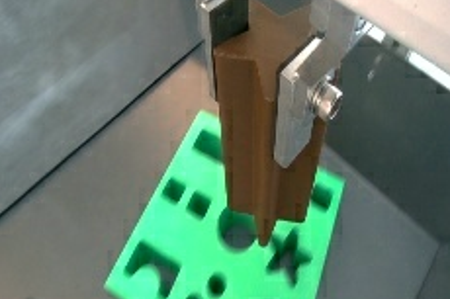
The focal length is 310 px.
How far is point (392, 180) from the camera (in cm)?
45.0
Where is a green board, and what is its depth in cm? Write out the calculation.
Pixel: (194, 268)
Edges: (145, 213), (313, 296)
Span in pixels = √((313 - 145)² + (296 - 213)²) = 187 px
Physical span ≈ 22.5 cm
Depth = focal length · physical span / span in pixels = 310 · 22.5 / 187 = 37.3 cm
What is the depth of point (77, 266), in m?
0.42
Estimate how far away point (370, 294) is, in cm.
40.8
